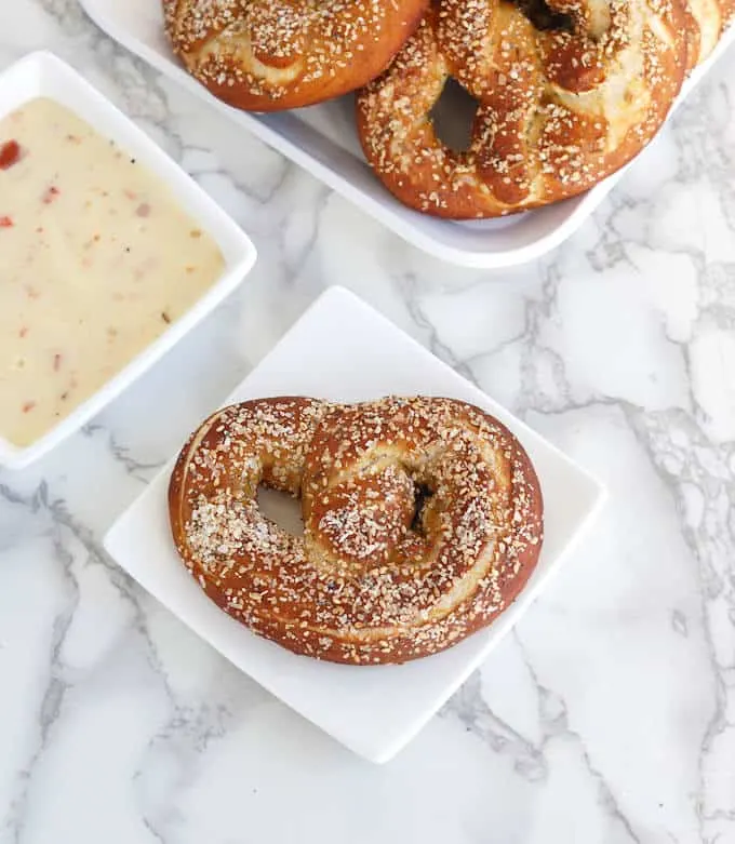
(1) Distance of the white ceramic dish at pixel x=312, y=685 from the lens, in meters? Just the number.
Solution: 0.644
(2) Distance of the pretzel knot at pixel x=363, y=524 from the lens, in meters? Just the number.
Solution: 0.628
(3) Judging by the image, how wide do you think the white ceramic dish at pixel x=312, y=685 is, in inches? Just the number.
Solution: 5.7
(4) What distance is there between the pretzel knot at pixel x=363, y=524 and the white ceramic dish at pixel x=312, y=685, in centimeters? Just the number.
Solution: 6.2
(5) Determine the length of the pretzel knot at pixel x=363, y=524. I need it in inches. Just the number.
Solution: 5.0
